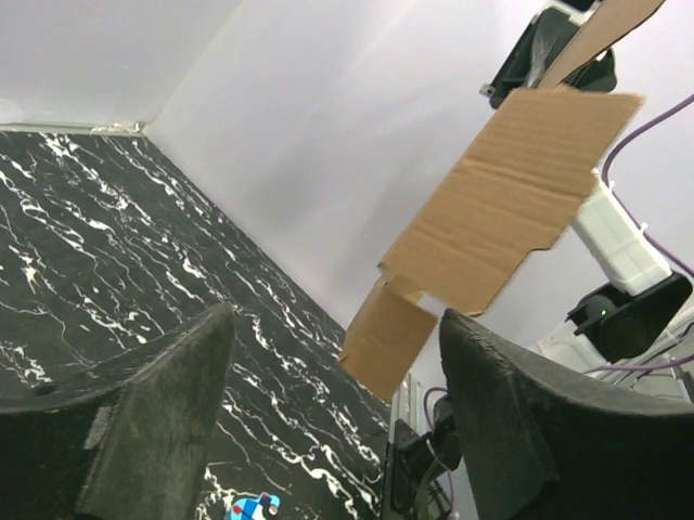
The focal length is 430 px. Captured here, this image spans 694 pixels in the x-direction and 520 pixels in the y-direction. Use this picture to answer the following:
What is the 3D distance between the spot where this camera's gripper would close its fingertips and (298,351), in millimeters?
559

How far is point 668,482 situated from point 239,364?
0.550m

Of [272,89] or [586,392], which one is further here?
[272,89]

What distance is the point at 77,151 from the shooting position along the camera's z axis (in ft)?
2.096

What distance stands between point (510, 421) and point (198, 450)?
7.9cm

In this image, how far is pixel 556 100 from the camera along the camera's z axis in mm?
183

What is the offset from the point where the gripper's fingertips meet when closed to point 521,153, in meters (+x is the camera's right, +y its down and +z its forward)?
(0.079, -0.066, 0.031)

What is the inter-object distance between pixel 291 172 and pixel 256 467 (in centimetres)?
57.2

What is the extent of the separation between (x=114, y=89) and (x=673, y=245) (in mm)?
1049

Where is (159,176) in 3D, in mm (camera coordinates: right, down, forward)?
(-328, -159, 774)

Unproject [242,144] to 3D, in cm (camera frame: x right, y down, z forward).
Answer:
(-19.8, -24.2, 86.9)

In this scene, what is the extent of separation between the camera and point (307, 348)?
0.719 m

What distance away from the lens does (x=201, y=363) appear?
115 mm

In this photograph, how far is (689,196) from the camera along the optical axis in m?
0.754

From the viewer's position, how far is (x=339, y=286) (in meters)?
0.898

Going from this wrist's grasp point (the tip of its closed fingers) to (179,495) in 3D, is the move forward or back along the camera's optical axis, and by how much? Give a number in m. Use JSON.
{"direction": "back", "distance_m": 0.049}

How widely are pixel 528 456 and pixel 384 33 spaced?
2.762ft

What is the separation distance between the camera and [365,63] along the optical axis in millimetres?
797

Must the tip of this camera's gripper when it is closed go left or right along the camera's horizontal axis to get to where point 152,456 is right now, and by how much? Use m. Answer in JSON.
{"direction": "left", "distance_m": 0.036}

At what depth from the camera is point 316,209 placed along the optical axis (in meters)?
0.871

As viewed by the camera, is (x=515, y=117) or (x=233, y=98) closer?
(x=515, y=117)

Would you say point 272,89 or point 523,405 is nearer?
point 523,405

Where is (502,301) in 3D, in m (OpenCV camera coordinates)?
(0.337, 0.080, 0.872)

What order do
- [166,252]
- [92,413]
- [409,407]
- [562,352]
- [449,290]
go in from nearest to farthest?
[92,413] < [449,290] < [562,352] < [166,252] < [409,407]

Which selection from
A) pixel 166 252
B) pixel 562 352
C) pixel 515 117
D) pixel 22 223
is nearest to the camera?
pixel 515 117

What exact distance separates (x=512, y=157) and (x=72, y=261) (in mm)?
480

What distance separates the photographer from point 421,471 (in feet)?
2.102
